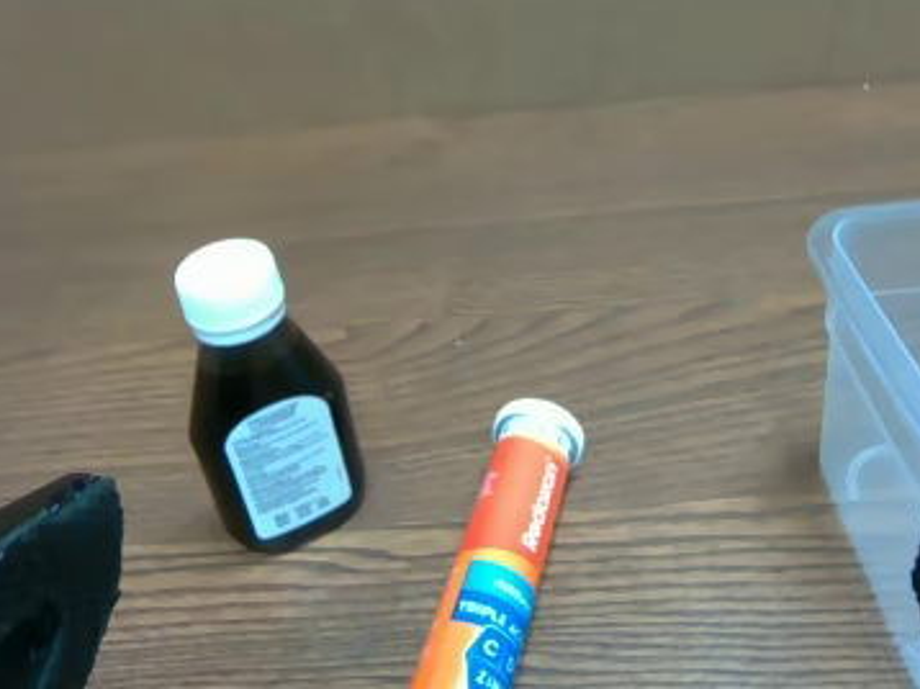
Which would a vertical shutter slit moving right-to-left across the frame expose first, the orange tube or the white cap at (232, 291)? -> The orange tube
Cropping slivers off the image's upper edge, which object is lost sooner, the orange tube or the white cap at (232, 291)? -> The white cap
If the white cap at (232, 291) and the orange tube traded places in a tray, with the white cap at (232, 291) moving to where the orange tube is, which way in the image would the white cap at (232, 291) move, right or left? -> Right
